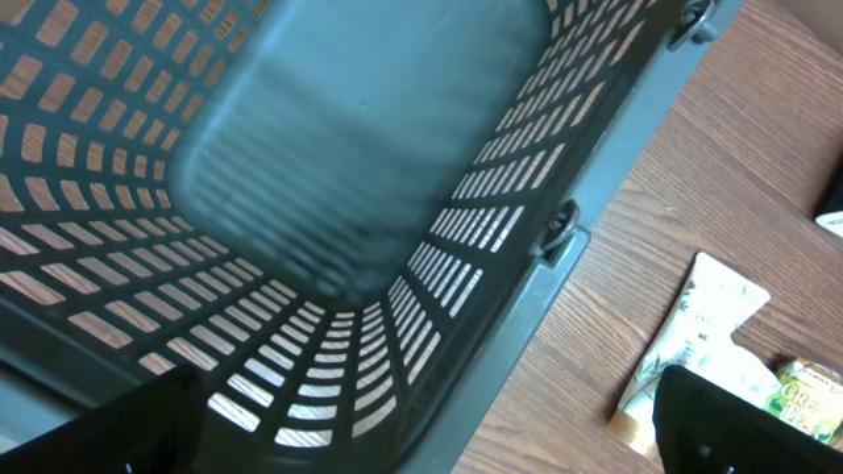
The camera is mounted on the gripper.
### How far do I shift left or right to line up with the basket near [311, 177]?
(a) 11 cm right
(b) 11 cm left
(b)

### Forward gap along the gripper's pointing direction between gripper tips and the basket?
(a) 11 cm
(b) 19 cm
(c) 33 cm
(c)

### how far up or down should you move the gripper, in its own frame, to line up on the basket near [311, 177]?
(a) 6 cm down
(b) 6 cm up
(a)

